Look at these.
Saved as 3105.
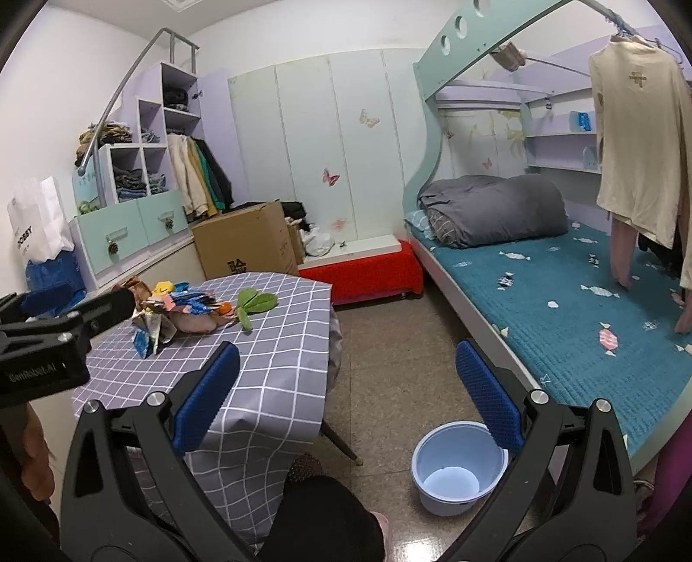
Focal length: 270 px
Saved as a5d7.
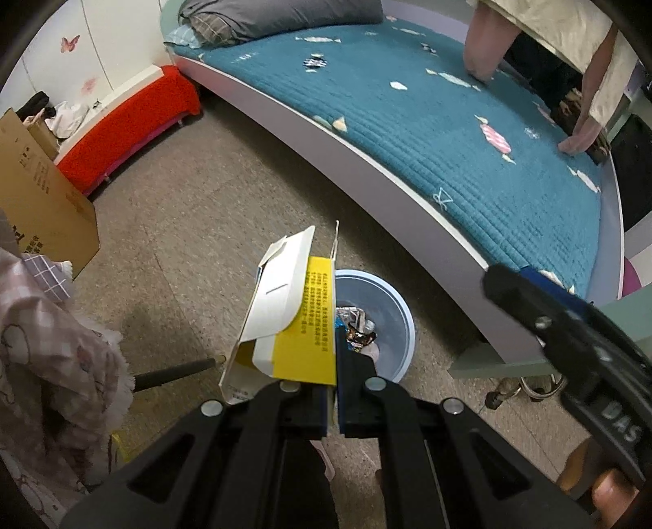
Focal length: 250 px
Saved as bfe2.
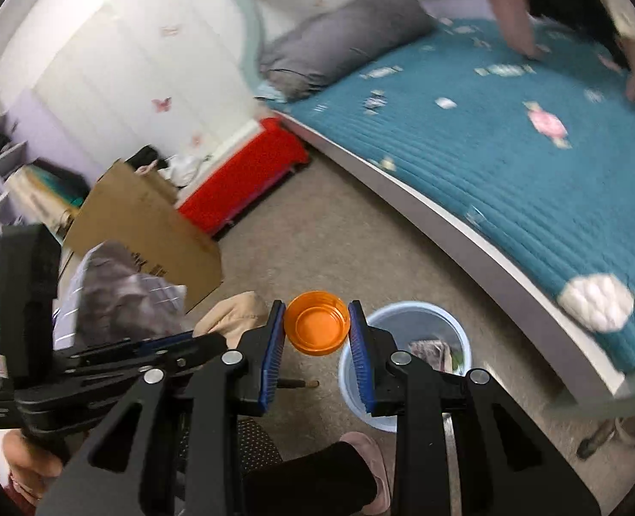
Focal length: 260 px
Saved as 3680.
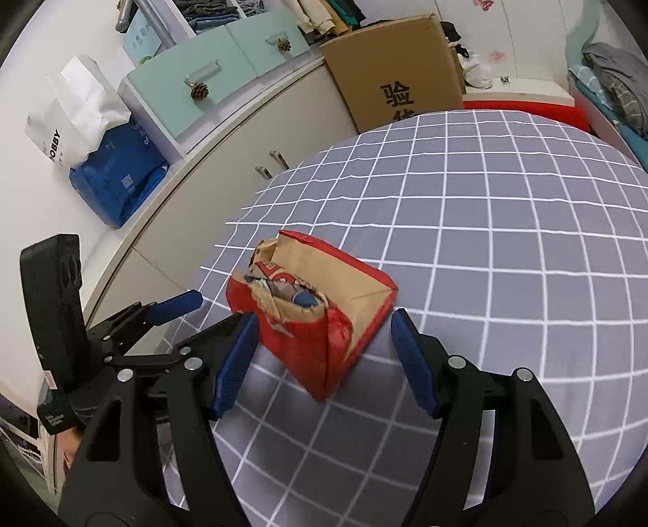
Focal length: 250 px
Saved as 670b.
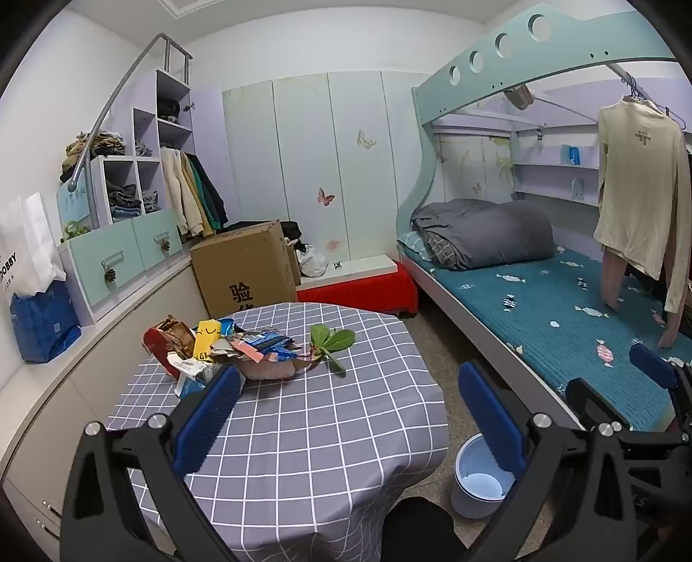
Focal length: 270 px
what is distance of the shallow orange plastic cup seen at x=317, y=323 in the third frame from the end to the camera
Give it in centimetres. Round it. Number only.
11
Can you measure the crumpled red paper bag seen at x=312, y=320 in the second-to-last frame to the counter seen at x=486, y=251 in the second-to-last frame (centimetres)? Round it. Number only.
12
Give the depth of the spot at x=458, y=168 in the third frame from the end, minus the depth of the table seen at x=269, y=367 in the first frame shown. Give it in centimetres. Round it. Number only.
6
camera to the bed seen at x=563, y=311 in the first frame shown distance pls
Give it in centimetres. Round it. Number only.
64
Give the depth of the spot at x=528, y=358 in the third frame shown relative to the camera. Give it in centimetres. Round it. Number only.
47
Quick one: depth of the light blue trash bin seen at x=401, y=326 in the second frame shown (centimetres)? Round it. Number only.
46
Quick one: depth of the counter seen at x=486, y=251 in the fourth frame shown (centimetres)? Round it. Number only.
14
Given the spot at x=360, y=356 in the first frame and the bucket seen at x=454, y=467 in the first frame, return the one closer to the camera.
bucket seen at x=454, y=467 in the first frame
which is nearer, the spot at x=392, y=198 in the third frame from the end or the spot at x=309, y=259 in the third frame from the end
spot at x=392, y=198 in the third frame from the end
